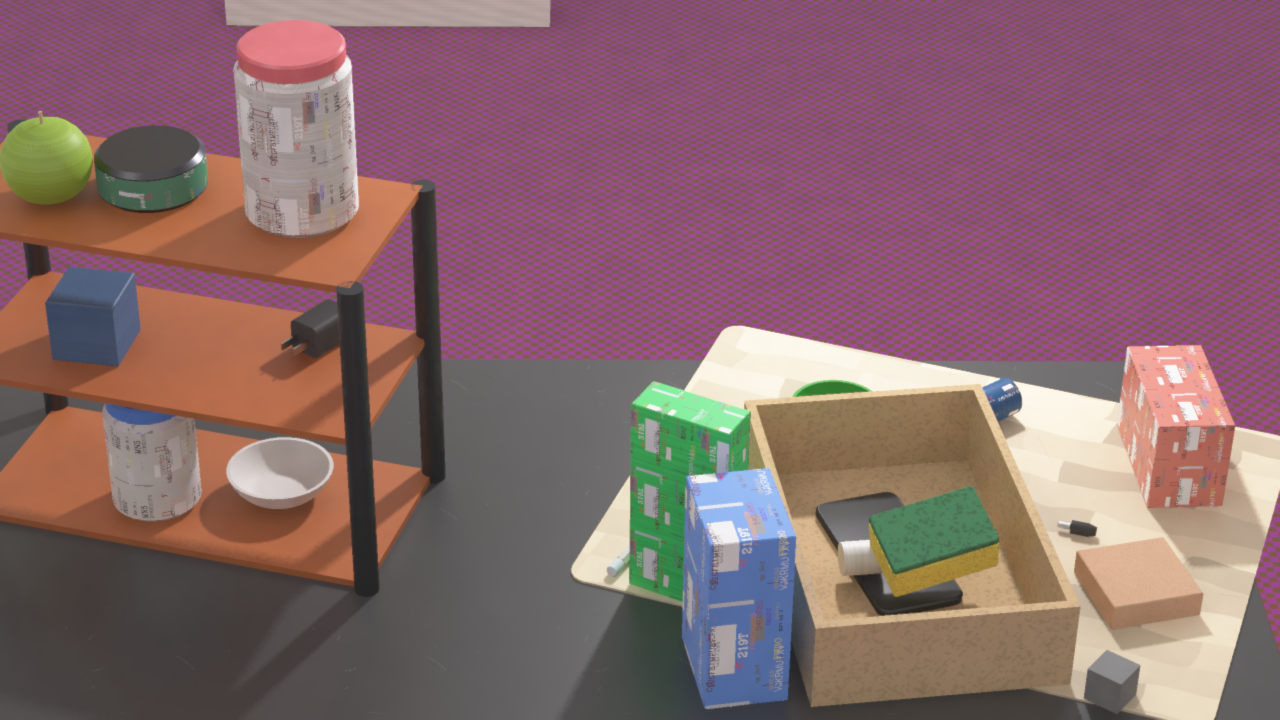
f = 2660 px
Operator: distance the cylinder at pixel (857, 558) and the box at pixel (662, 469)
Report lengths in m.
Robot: 0.2 meters
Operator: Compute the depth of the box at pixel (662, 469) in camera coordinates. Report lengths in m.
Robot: 2.0 meters
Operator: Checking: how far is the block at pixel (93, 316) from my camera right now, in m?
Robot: 2.1 meters
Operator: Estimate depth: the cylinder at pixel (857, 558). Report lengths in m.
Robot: 2.1 meters
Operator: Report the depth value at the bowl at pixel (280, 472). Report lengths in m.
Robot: 2.2 meters
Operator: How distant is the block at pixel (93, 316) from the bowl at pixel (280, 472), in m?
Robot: 0.2 meters
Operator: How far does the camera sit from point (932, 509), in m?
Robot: 2.1 meters
